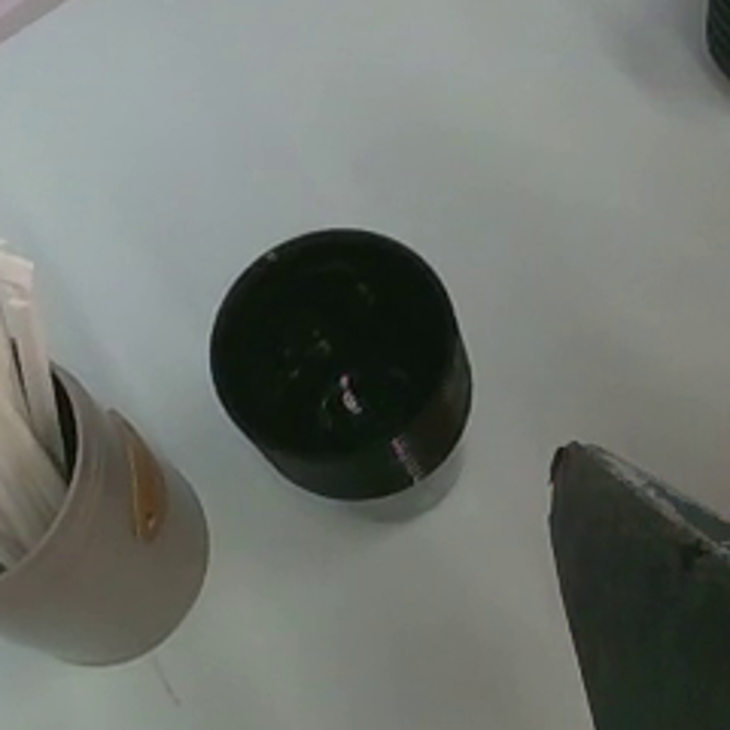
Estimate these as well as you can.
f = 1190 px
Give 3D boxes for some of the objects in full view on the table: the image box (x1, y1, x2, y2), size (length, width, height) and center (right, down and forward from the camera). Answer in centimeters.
- black cup: [210, 231, 471, 517], [9.0, 8.8, 13.7], [0.0, 2.0, 49.1] cm

